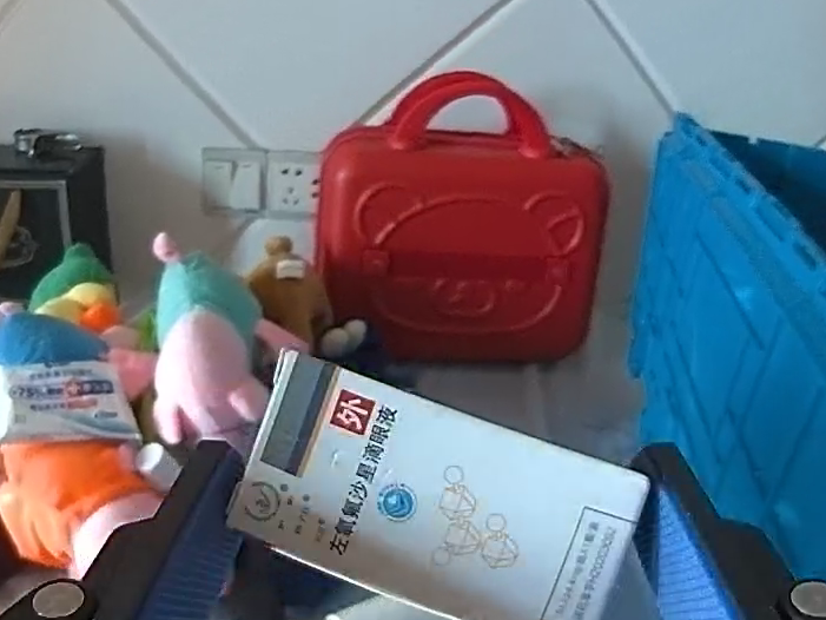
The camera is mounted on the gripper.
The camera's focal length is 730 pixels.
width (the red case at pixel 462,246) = 28 cm
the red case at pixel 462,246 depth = 71 cm
